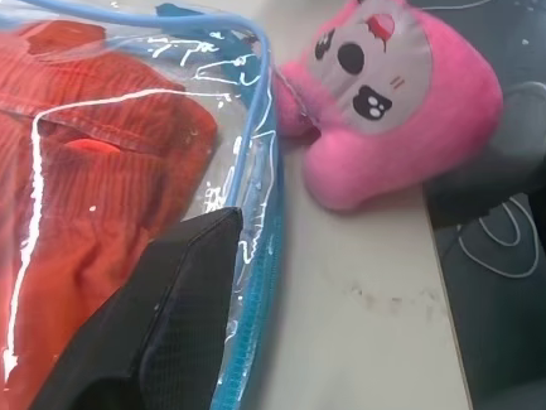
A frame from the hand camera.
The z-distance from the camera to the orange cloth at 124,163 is 20.3 cm.
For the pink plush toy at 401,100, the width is 9.1 cm.
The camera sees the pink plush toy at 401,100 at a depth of 20.3 cm.
